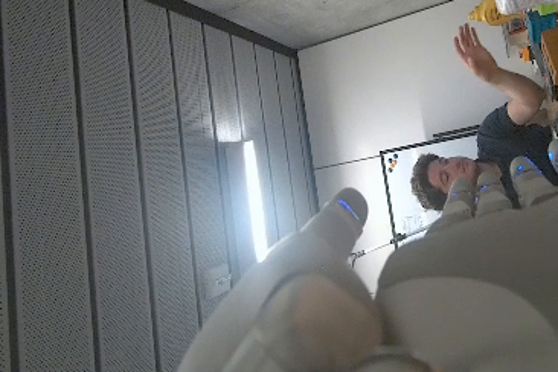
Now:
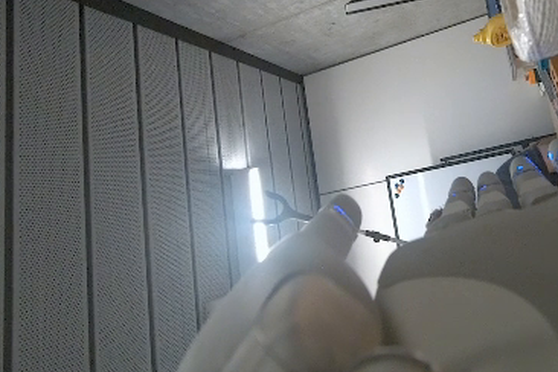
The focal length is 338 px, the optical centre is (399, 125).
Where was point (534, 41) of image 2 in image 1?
out of view
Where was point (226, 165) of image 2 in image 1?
[221, 138]
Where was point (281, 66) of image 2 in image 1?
[275, 40]
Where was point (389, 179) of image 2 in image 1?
[382, 154]
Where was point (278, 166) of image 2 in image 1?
[272, 140]
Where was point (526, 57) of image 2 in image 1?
[505, 9]
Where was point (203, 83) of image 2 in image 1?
[196, 55]
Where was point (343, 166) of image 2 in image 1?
[337, 141]
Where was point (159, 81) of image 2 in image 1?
[151, 52]
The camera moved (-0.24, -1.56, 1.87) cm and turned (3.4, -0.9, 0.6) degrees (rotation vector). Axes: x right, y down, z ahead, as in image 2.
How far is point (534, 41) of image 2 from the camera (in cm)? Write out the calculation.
Match in image 1: out of view, so can't triangulate
Estimated depth ≈ 14.1 cm
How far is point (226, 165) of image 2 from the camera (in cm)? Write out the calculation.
Match in image 1: (221, 138)
Lens distortion: small
Corrected for the turn = (221, 138) rotated by (-3.4, 0.9, -0.6) degrees = (227, 160)
Parallax in y = 160 - 165 = -5 px, too small to triangulate
Estimated depth ≈ 184.0 cm
